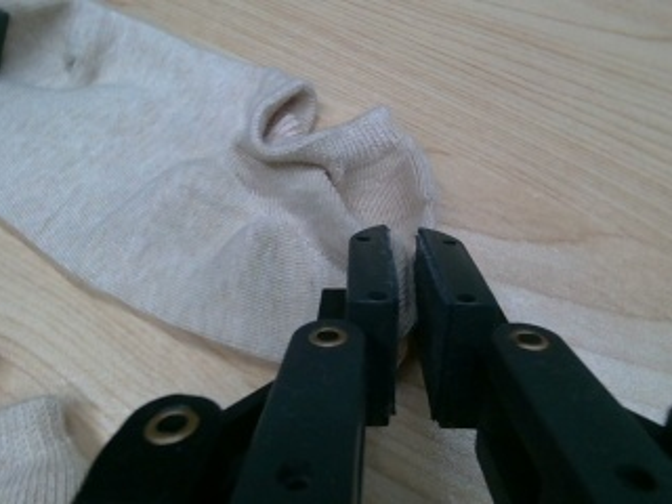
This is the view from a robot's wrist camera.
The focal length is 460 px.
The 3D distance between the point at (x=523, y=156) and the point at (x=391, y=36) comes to 0.067 meters.
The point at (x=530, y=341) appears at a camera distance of 0.069 meters.
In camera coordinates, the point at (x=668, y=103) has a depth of 0.142 meters.
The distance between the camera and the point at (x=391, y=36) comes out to 0.161 meters.
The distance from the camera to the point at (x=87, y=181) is 0.116 meters.
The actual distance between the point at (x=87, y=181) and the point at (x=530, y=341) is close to 0.108 meters.
